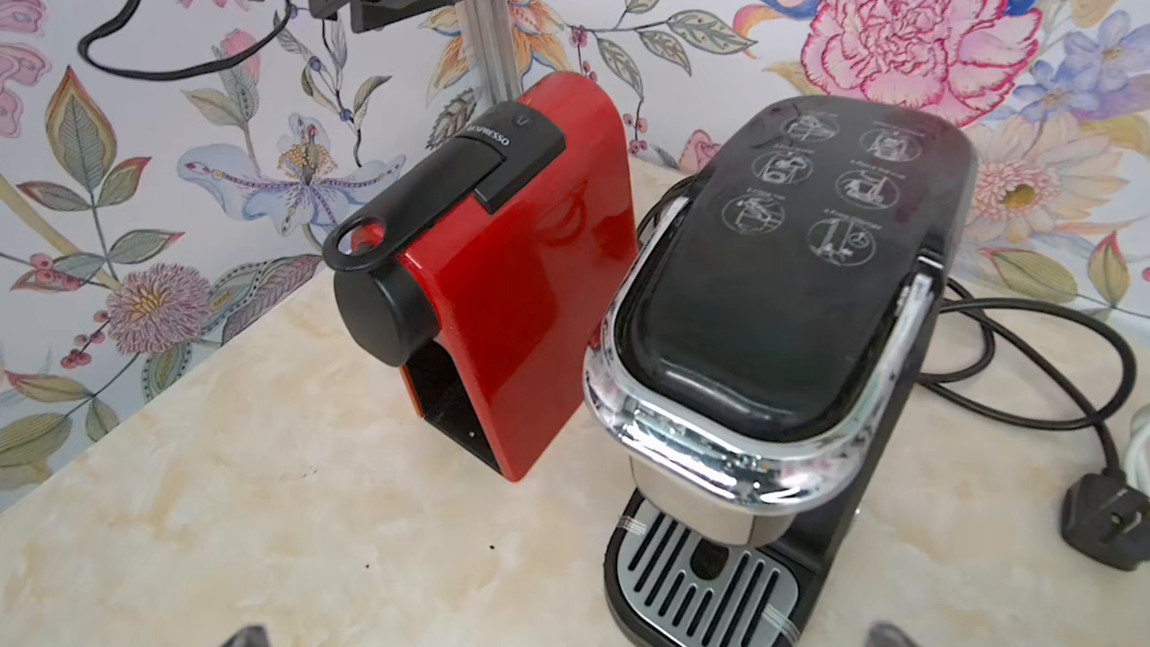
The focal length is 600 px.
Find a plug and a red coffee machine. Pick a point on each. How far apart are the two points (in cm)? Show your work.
Plug: pixel (1108, 518), depth ≈ 35.4 cm
Red coffee machine: pixel (480, 263), depth ≈ 32.3 cm
Difference across the image ≈ 39.4 cm
Depth difference = 35.4 - 32.3 = 3.1 cm
Straight-line distance = √(difference across the image² + depth difference²) = √(39.4² + 3.1²) = 39.5 cm
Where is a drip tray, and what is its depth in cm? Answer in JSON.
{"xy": [711, 592], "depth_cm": 35.2}
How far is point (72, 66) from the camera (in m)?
0.445
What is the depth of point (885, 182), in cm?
23.0
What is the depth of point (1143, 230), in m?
0.436
